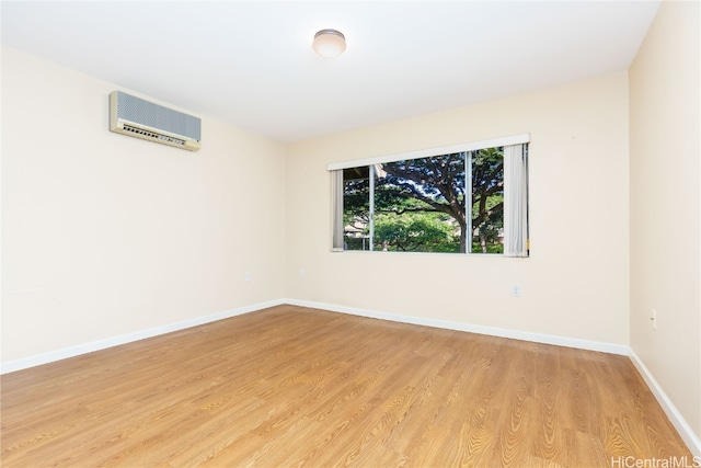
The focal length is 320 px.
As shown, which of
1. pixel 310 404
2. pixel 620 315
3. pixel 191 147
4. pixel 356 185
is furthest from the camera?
pixel 356 185

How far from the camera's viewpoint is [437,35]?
235 cm

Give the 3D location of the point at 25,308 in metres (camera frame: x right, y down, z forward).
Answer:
(-2.57, 0.59, 2.54)

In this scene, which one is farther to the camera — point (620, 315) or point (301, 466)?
point (620, 315)

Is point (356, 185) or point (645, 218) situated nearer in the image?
point (645, 218)

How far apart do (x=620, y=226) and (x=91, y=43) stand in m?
4.58

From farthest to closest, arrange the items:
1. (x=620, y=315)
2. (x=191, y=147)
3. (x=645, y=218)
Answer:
(x=191, y=147)
(x=620, y=315)
(x=645, y=218)

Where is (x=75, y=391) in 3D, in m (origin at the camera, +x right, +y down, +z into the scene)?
(-1.85, 1.06, 2.16)

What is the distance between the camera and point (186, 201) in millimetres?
3738

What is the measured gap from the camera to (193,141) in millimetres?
3631

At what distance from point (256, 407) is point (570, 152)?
3.39 metres

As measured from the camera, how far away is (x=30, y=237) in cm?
257

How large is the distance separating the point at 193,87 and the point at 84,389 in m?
2.69

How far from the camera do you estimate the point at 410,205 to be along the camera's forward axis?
4062 millimetres

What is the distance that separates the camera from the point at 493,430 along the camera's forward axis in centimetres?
172

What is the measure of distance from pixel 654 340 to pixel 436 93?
269 cm

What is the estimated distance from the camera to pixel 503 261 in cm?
336

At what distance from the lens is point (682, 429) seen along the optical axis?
162cm

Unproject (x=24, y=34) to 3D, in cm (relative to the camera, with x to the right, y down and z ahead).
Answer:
(-238, -145, 234)

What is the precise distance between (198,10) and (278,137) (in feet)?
8.83

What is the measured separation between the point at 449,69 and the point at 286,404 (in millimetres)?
2918

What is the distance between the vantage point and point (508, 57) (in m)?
2.62

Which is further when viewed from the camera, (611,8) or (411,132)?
(411,132)
